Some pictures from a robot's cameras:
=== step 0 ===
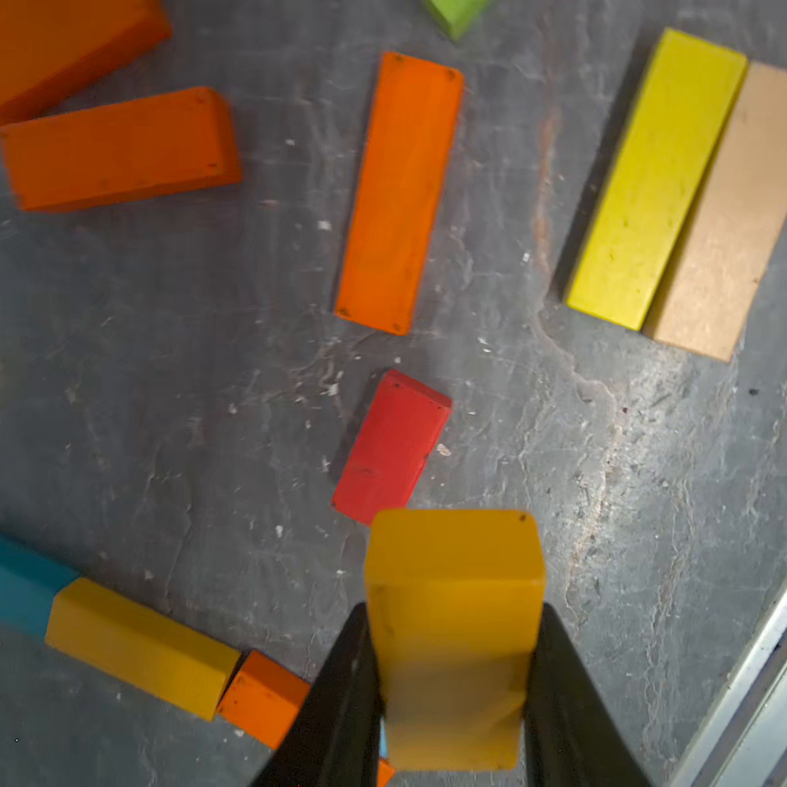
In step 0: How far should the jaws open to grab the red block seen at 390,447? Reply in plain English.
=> Around 2.9 centimeters, I'd say.
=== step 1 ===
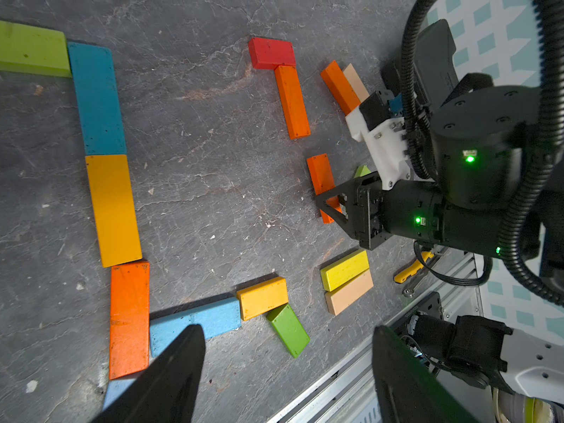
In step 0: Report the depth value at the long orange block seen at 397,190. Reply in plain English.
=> About 15.9 centimeters.
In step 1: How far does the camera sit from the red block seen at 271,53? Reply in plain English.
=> I'd estimate 30.4 centimeters.
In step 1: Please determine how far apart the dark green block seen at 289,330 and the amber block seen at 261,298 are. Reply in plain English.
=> Around 5.6 centimeters, point to point.
